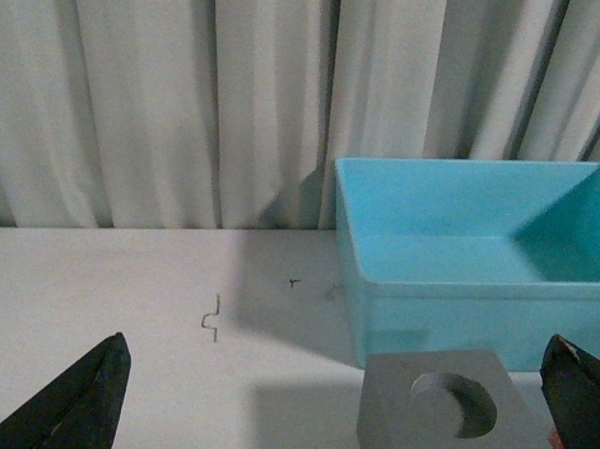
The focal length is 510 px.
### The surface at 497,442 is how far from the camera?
roughly 11.4in

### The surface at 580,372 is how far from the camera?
roughly 3.5in

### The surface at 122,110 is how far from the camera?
roughly 21.2in

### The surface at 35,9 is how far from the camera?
roughly 18.8in

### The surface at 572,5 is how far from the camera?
roughly 20.4in

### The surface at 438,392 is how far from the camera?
roughly 13.1in

